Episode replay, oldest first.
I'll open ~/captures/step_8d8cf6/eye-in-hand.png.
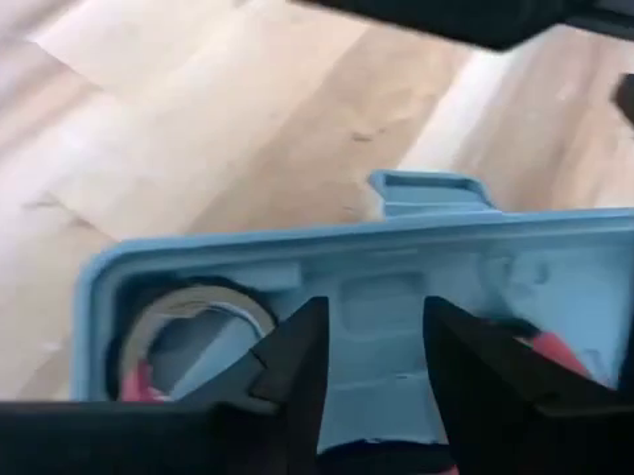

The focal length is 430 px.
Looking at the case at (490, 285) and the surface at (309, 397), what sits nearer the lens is the surface at (309, 397).
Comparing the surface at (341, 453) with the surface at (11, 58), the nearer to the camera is the surface at (341, 453).
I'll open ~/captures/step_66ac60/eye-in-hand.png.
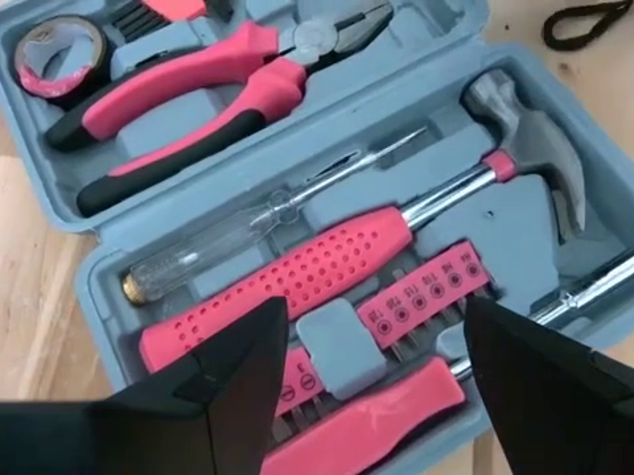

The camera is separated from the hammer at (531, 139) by 0.162m.
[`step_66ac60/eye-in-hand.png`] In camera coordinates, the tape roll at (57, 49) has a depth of 0.198m.
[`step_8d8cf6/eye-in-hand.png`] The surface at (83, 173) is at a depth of 0.143m.
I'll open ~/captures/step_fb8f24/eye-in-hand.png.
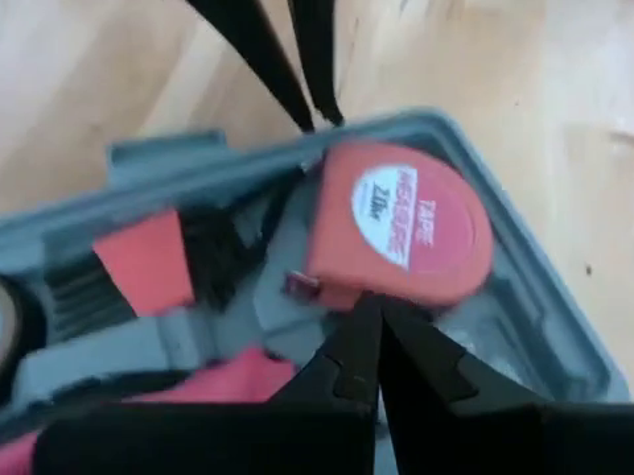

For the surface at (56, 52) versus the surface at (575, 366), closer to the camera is the surface at (575, 366).
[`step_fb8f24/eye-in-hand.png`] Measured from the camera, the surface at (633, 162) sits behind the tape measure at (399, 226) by 0.071m.
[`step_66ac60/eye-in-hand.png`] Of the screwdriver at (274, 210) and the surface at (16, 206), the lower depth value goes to the screwdriver at (274, 210).
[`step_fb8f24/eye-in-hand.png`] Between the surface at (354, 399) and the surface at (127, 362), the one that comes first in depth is the surface at (354, 399).
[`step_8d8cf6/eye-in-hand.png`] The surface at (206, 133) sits 0.157m from the camera.
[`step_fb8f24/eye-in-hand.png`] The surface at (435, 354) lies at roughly 0.072m from the camera.
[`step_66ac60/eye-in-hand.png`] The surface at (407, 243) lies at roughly 0.157m from the camera.
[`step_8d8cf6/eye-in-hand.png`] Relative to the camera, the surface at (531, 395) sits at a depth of 0.058m.
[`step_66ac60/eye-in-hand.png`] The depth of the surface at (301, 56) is 0.184m.
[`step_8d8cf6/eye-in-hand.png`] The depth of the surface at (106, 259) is 0.107m.
